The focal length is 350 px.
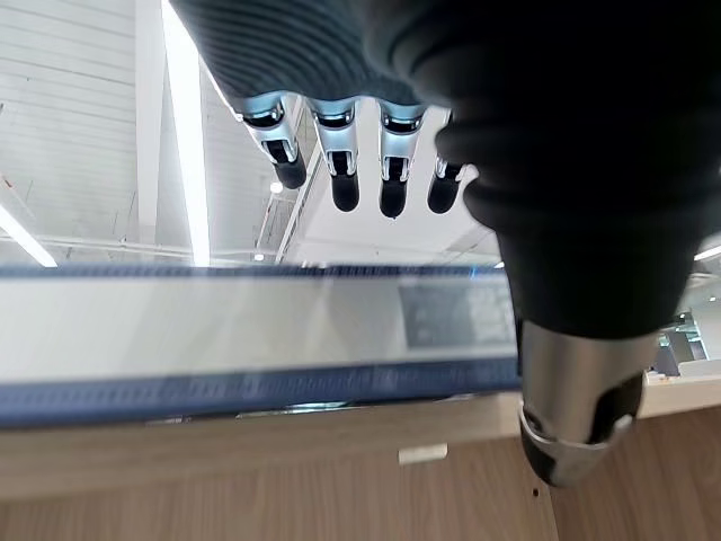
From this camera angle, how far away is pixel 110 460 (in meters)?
0.104

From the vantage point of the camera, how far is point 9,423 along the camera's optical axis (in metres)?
0.096

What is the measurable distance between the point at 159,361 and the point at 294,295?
0.047m

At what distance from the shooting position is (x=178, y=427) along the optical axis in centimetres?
11.2

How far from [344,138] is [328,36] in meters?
0.082

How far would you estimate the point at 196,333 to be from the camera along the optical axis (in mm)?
116

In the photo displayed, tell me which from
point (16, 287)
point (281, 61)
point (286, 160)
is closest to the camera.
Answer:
point (281, 61)

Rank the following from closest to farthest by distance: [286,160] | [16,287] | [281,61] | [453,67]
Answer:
[453,67] → [281,61] → [16,287] → [286,160]

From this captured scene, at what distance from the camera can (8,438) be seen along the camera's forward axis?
0.324 feet

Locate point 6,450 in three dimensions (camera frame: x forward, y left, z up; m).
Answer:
(0.098, 0.102, -0.045)

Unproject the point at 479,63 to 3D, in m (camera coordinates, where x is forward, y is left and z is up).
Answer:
(0.054, -0.016, 0.034)

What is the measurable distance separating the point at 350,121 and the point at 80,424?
0.139m

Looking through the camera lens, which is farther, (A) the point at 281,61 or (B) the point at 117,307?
(B) the point at 117,307

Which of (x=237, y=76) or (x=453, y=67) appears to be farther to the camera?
(x=237, y=76)

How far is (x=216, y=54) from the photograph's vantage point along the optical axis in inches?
3.15

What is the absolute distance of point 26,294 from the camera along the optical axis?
0.107 metres

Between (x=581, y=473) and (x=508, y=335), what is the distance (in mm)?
71

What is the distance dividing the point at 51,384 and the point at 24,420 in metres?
0.011

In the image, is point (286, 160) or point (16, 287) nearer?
point (16, 287)

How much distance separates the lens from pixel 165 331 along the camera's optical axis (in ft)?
0.372

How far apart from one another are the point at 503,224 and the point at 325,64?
2.25 inches

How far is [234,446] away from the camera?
0.380 feet

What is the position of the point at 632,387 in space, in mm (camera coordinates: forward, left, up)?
(66, -49, -18)
